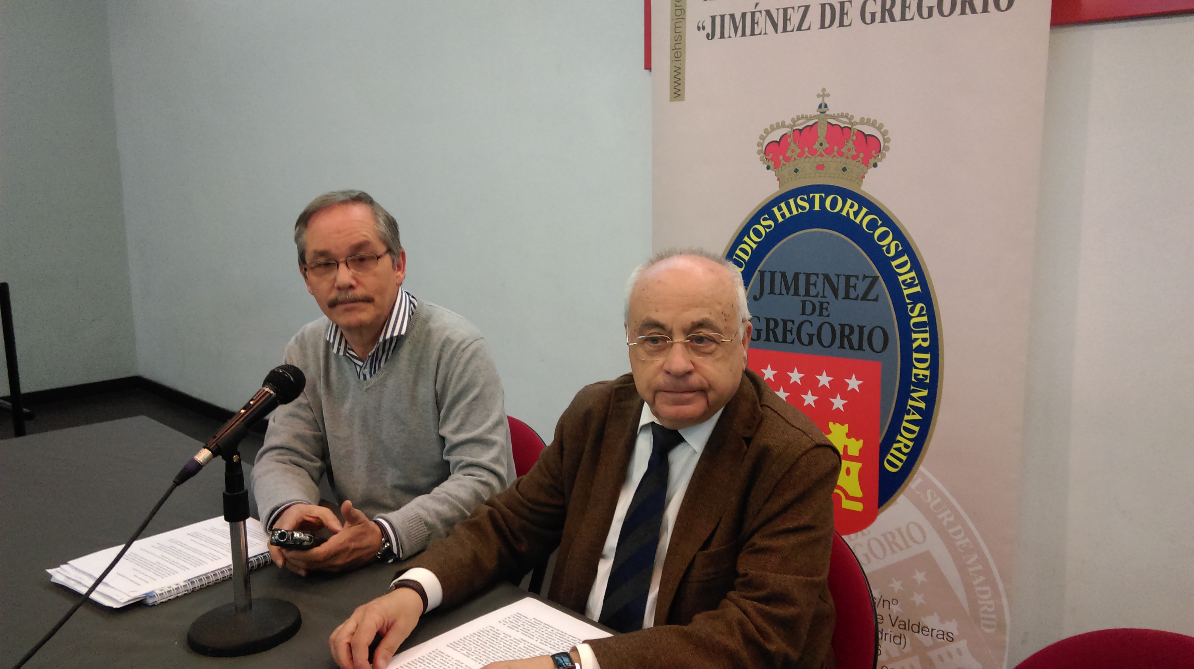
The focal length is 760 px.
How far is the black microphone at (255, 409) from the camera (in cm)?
118.0
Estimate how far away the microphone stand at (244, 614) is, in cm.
121.9
